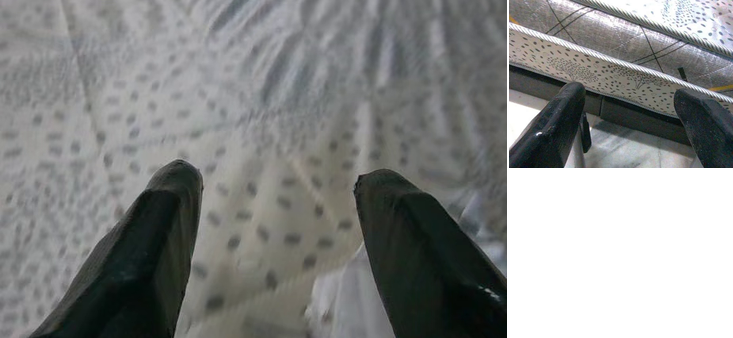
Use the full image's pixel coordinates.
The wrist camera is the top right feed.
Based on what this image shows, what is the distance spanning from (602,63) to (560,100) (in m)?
0.172

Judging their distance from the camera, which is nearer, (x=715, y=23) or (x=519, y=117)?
(x=715, y=23)

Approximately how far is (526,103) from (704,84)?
0.561 m

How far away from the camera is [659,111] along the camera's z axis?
1.144ft

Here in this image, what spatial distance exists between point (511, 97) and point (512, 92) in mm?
16

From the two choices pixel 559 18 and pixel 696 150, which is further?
pixel 559 18

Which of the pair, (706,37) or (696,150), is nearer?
(696,150)

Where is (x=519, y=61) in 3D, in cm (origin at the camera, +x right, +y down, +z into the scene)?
(-23.1, -5.1, 31.9)

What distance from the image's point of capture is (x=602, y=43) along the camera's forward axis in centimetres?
20.7

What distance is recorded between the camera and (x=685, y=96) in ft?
0.282

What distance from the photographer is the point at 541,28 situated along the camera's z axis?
0.213m

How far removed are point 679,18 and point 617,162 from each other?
1.535 feet

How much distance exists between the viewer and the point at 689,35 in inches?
7.20

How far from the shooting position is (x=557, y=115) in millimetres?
61

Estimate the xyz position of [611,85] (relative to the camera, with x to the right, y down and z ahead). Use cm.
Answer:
(-2.2, 0.4, 29.9)

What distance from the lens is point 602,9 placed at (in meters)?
0.185

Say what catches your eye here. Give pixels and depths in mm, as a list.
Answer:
- mattress (613, 70): 246 mm

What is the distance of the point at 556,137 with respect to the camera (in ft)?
0.191
